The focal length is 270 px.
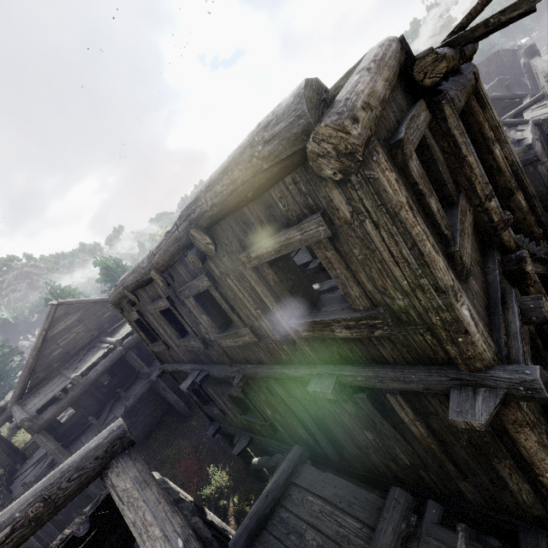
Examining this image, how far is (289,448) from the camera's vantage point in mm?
6820

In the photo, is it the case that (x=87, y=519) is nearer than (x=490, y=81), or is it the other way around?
(x=87, y=519)

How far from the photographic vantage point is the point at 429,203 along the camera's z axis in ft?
8.58

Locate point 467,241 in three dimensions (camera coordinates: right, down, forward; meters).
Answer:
(2.12, -0.36, 2.99)

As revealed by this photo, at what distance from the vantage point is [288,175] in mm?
2506

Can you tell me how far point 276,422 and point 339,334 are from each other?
4056 millimetres

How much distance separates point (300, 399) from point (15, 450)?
24.8 meters

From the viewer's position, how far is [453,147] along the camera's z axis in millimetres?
3416

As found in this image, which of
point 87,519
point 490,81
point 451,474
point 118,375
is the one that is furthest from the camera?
point 490,81

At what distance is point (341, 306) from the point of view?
322 cm

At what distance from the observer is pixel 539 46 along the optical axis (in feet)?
194

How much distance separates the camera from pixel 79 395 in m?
12.9

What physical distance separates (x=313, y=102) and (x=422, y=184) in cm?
129

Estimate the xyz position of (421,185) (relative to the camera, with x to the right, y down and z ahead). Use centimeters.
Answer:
(139, -83, 258)

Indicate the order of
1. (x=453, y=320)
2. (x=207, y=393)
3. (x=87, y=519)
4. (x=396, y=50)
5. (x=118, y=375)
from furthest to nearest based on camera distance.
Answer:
(x=118, y=375), (x=207, y=393), (x=87, y=519), (x=396, y=50), (x=453, y=320)

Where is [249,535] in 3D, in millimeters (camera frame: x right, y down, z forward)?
(-413, 4423, 4633)

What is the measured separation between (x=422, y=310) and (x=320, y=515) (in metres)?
4.14

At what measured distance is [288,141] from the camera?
2.23 m

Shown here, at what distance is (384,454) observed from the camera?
444cm

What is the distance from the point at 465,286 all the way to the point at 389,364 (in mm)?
1202

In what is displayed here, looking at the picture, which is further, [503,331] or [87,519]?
[87,519]

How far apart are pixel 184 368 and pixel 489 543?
686 centimetres

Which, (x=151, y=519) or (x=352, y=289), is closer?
(x=352, y=289)
